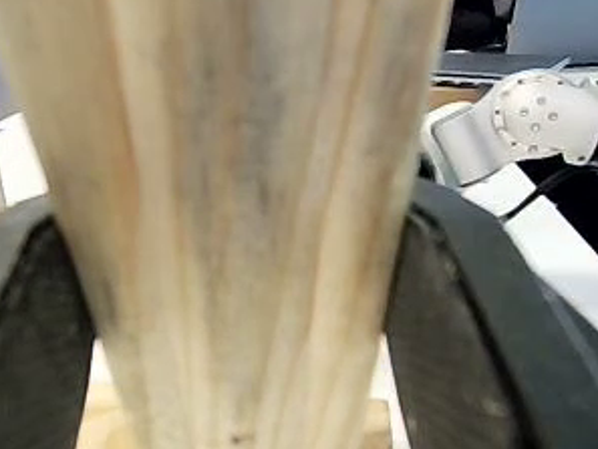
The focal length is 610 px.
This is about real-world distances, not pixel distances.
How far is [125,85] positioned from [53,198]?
0.84 inches

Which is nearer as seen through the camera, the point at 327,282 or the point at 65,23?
the point at 65,23

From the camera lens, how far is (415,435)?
0.086 metres

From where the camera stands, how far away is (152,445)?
0.322 ft

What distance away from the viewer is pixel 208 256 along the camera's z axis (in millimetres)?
71

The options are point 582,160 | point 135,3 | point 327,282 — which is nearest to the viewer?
point 135,3

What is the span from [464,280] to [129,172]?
0.123ft

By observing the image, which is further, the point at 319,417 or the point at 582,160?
the point at 582,160

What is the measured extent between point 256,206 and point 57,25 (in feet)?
0.095

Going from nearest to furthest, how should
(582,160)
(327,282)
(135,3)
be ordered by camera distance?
(135,3), (327,282), (582,160)

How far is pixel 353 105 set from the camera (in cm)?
6.5

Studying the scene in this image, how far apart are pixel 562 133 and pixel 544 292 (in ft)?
1.184

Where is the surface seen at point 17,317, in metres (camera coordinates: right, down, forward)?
(-0.030, 0.010, 0.062)

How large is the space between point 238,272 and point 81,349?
2.6 centimetres

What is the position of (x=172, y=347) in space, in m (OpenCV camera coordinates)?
(-0.017, 0.016, 0.082)

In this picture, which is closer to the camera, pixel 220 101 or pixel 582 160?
pixel 220 101

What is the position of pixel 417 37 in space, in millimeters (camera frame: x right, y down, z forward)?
(12, -19, 64)

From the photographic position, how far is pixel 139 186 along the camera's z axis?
0.066m

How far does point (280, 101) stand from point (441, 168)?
38.6 cm

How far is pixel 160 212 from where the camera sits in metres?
0.068

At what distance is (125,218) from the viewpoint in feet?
0.226

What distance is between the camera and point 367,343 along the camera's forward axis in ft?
0.300

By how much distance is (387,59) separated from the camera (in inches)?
2.50
